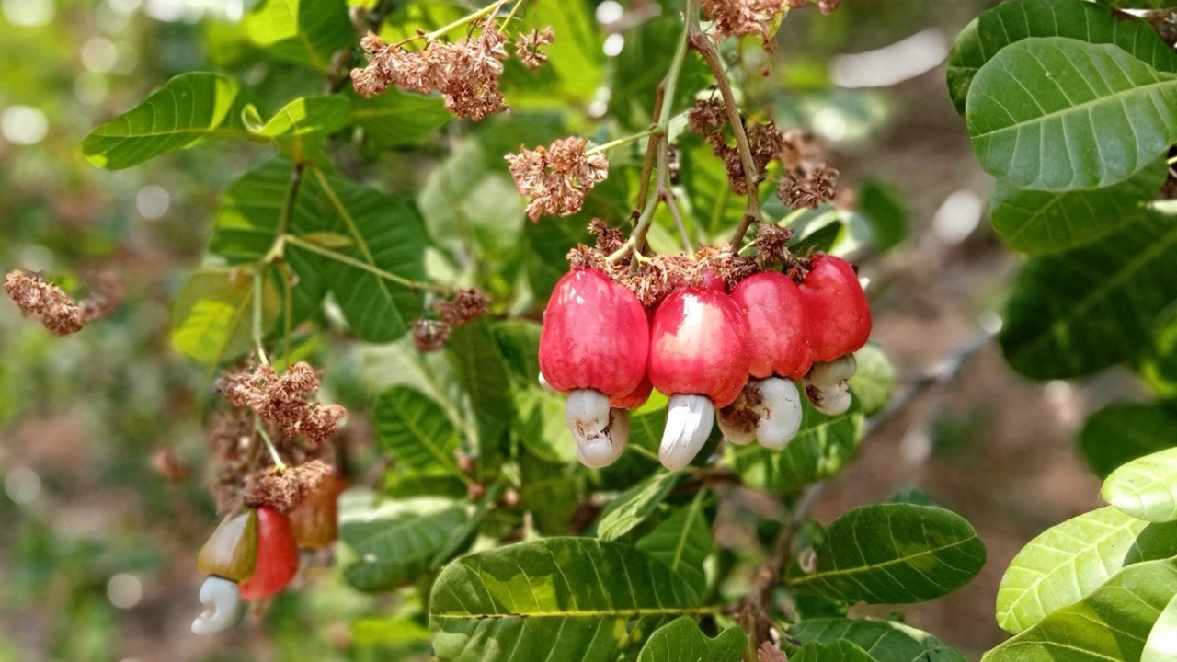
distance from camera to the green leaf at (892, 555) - 87.7 centimeters
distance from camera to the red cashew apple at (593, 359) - 75.8 centimeters
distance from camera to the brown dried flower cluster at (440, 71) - 81.1 centimeters
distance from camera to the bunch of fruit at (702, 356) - 75.5 centimeters
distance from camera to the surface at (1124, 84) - 82.4 centimeters
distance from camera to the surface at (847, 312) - 79.6 centimeters
